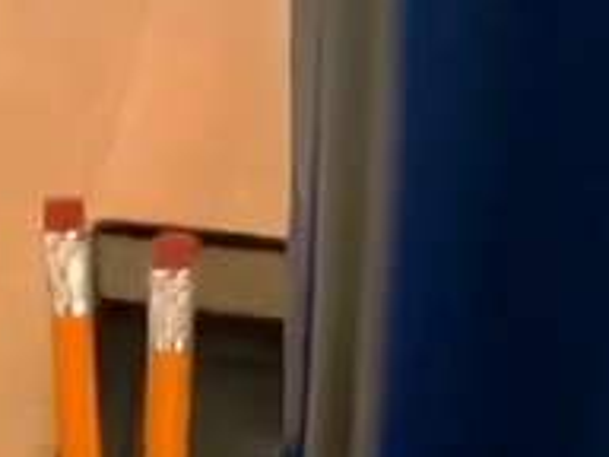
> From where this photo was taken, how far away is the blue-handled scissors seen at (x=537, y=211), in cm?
about 4.6 centimeters
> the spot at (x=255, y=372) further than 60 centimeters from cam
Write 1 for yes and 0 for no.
0
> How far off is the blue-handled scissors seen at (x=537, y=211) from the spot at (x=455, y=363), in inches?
about 0.3 inches
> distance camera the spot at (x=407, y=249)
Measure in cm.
about 4.9 centimeters
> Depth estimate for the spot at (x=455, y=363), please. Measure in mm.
about 49 millimeters
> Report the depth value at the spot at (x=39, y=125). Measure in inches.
about 14.8 inches
